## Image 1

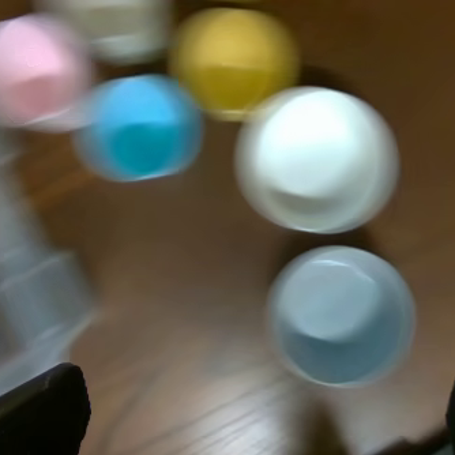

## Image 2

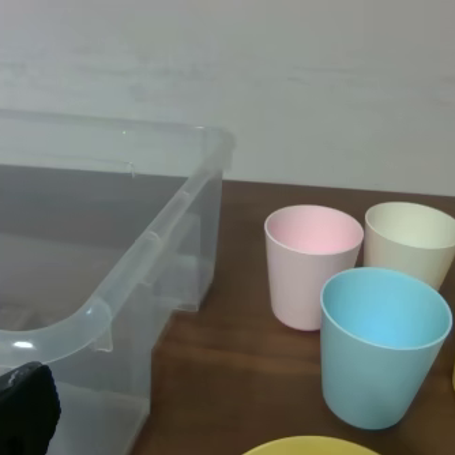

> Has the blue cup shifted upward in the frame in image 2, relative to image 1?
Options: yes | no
no
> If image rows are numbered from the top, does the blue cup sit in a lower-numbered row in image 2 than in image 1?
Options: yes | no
no
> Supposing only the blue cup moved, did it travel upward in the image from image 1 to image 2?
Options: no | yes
no
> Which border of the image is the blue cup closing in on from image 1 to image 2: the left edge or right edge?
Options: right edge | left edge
right edge
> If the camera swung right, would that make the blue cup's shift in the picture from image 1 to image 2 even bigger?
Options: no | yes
no
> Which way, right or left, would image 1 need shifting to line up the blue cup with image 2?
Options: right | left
right
